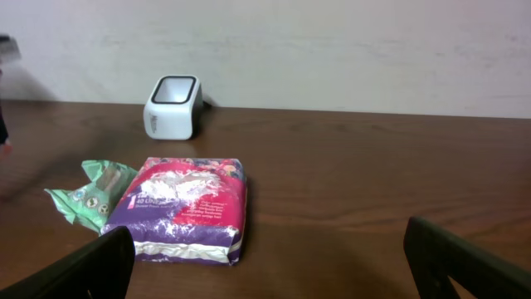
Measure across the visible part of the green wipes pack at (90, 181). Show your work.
Actual size ≈ 7.8 cm
Edges: (67, 218), (104, 160)
Size in pixels = √((104 − 67)² + (218 − 160)²) = 69 px
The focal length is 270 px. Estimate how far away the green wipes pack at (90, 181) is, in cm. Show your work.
Distance = focal length × actual size / size in pixels = 270 × 7.8 / 69 = 30.5 cm
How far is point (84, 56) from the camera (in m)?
0.600
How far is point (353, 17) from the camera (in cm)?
50.1
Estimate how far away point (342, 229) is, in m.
0.312
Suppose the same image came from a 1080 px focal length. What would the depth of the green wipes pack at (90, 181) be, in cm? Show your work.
Distance = focal length × actual size / size in pixels = 1080 × 7.8 / 69 = 122.1 cm
